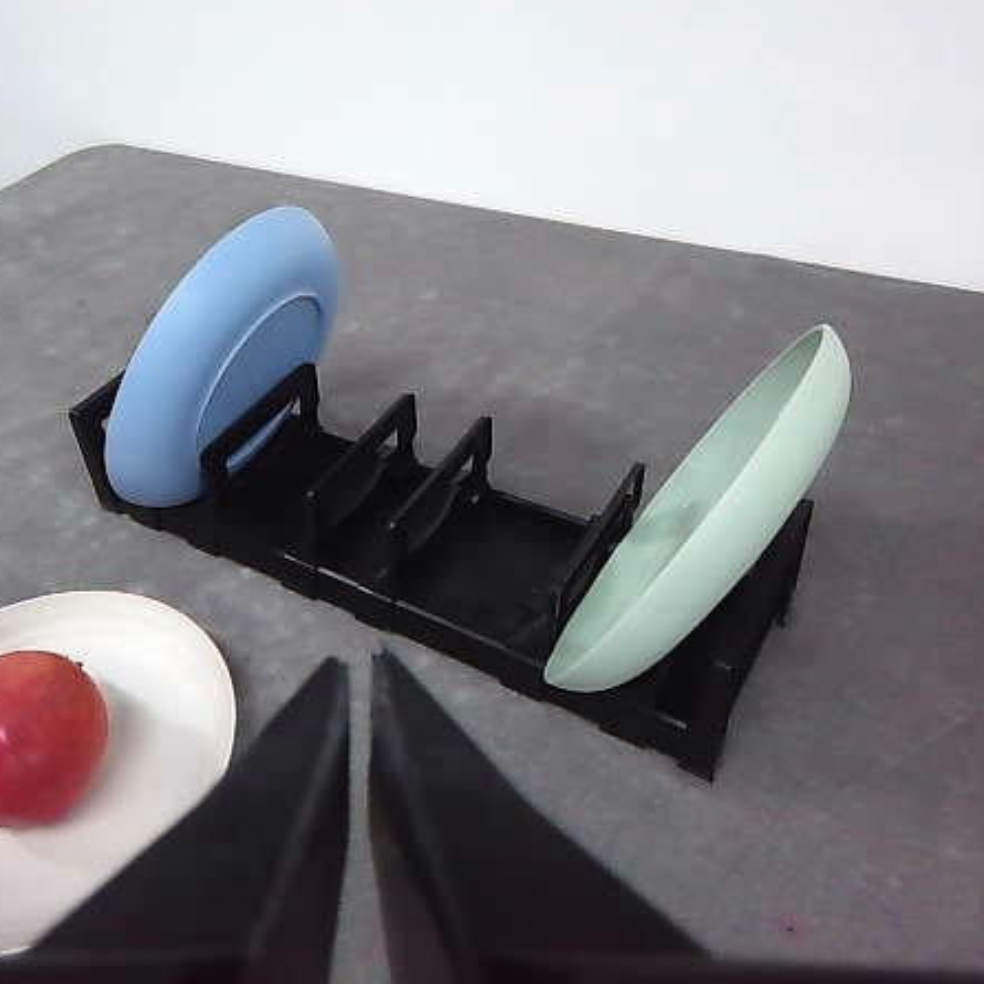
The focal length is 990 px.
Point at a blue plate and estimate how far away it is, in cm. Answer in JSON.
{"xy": [252, 309], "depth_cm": 52.8}
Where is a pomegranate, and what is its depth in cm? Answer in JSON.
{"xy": [16, 731], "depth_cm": 43.5}
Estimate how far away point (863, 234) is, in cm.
77.0
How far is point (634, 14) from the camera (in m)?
0.76
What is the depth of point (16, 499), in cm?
67.3
